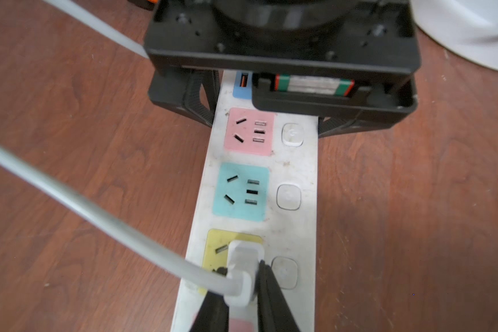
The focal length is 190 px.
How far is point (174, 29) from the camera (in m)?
0.08
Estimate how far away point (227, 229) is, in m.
0.12
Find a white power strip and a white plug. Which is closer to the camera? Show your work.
White power strip: at (285, 228), depth ≈ 11.5 cm
White plug: at (245, 265), depth ≈ 7.9 cm
Depths: 7.9 < 11.5
Closer: white plug
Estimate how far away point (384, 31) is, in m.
0.07
